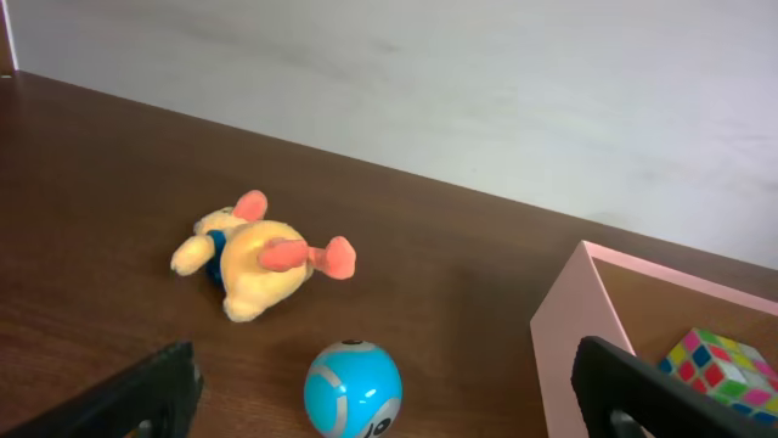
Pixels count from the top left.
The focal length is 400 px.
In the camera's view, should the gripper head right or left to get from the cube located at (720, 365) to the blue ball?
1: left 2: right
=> 1
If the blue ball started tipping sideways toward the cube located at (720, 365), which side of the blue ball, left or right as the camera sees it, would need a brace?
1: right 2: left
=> 1
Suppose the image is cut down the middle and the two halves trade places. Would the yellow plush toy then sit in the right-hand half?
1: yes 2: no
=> 1
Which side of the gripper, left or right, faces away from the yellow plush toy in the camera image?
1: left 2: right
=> 2
